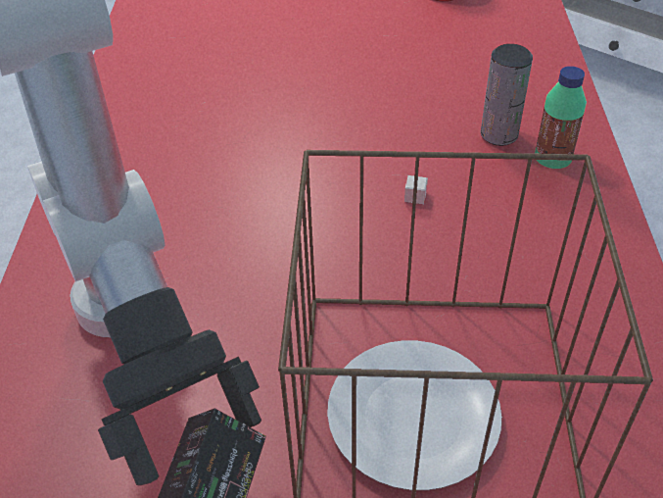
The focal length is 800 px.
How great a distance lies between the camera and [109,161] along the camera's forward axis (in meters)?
0.615

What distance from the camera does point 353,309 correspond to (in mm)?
903

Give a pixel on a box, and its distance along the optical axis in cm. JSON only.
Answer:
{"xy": [211, 473], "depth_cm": 63.1}

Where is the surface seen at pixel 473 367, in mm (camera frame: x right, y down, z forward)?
(147, 122, 826)

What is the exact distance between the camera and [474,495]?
0.696m

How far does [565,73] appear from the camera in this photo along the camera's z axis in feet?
3.244

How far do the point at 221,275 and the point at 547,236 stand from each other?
1.314 feet

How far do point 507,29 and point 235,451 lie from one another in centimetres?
92.8

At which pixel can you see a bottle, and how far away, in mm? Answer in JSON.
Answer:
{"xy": [562, 117], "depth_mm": 1008}

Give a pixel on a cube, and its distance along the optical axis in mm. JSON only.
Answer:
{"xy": [421, 189], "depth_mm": 1006}

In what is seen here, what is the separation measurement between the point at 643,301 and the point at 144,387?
1.893ft

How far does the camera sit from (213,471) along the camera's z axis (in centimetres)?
63.3

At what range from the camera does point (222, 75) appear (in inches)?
48.70

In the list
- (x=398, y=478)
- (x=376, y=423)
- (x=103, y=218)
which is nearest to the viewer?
(x=103, y=218)

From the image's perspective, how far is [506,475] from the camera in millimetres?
756

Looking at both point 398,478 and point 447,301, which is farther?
point 447,301

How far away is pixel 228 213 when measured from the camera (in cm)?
101.8

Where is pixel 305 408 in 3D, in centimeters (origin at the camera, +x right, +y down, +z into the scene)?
(-2.6, 15.8, 79.3)

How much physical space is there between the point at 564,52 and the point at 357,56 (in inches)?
12.99

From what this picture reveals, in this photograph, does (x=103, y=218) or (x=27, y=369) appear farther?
(x=27, y=369)
